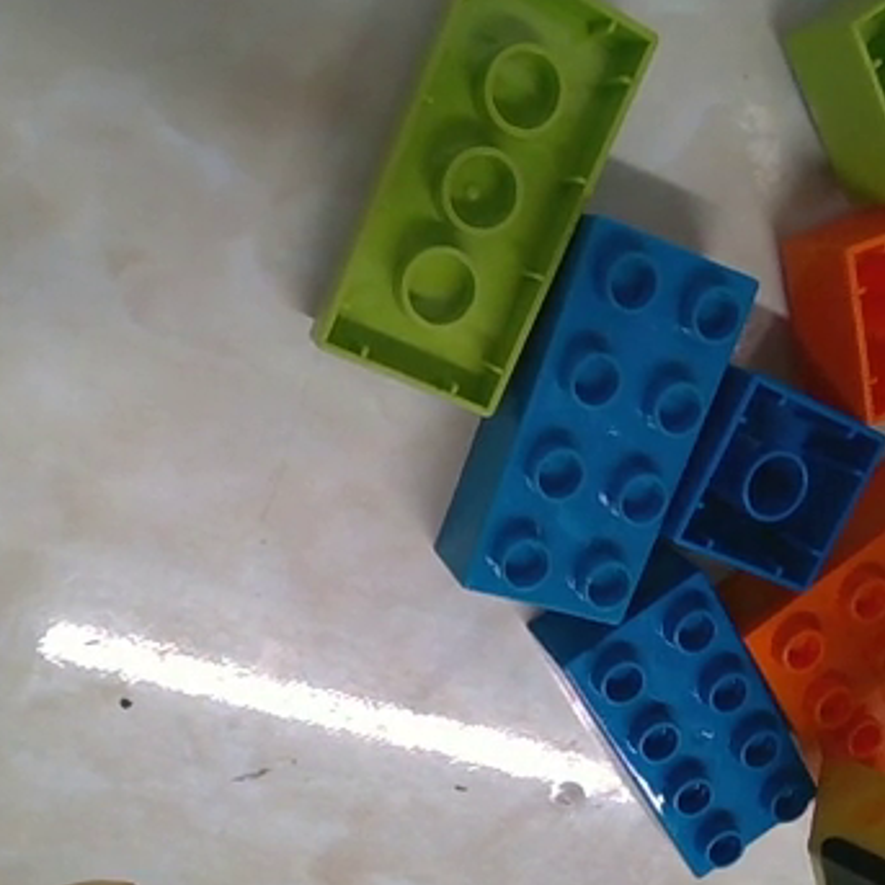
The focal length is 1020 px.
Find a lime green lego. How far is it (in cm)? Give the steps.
Location: (532, 70)
Edge pixels: (398, 139), (576, 214)
Size in the image = √((576 − 398)² + (214 − 139)²) = 193 px
Physical size ≈ 3.0 cm
Depth = focal length × physical size / size in the image = 1020 × 3.0 / 193 = 15.9 cm
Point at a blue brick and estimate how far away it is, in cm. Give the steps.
Location: (574, 470)
Edge pixels: (519, 600), (666, 244)
Size in the image = √((666 − 519)² + (600 − 244)²) = 385 px
Physical size ≈ 6.2 cm
Depth = focal length × physical size / size in the image = 1020 × 6.2 / 385 = 16.4 cm
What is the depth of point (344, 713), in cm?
19.7
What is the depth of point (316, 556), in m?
0.184
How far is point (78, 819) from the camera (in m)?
0.190
